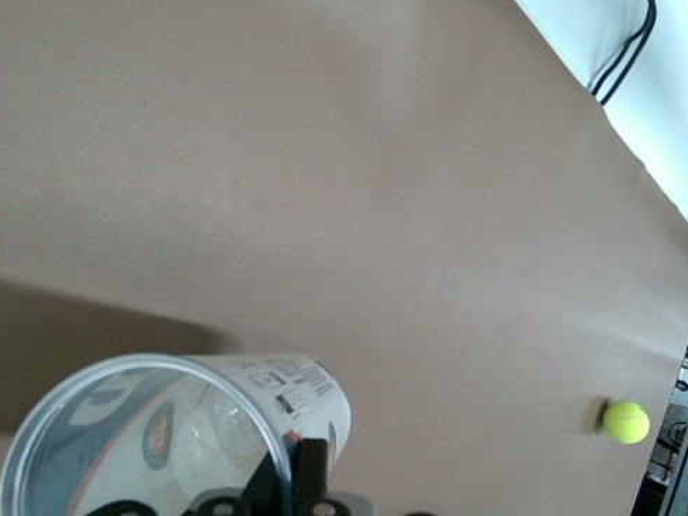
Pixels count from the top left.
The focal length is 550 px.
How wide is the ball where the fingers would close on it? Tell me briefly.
roughly 3.3 in
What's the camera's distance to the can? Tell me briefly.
Maybe 7.7 in.
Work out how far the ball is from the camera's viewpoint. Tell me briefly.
That's 39.9 in.
